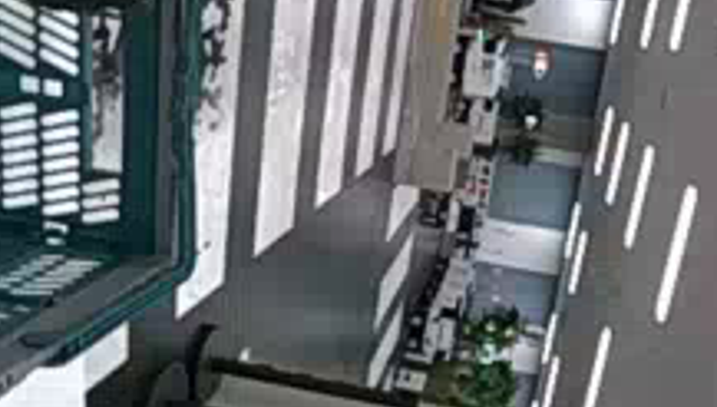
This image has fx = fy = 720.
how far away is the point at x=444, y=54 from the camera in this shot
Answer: 7.516 m
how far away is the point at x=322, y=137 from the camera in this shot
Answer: 4.062 m
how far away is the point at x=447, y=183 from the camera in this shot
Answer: 6.732 m
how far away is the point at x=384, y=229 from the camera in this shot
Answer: 6.740 m
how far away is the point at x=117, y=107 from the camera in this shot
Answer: 2.023 m
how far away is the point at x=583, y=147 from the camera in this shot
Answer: 13.711 m
